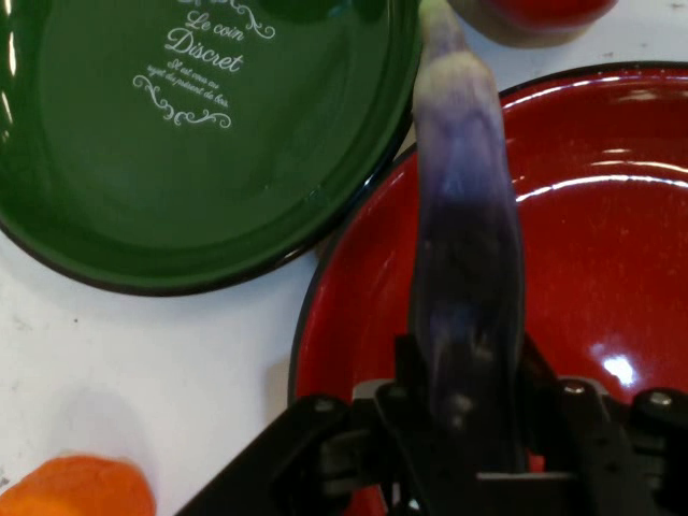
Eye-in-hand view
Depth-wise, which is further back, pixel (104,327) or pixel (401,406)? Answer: Pixel (104,327).
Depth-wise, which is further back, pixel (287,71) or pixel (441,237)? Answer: Pixel (287,71).
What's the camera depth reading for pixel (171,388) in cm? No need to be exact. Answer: Approximately 30 centimetres.
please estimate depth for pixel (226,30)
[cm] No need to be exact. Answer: Approximately 30 centimetres.
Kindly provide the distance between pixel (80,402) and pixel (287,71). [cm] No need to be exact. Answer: Approximately 18 centimetres.
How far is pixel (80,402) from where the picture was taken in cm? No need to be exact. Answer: Approximately 30 centimetres.
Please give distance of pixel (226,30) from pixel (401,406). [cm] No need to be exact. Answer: Approximately 23 centimetres.
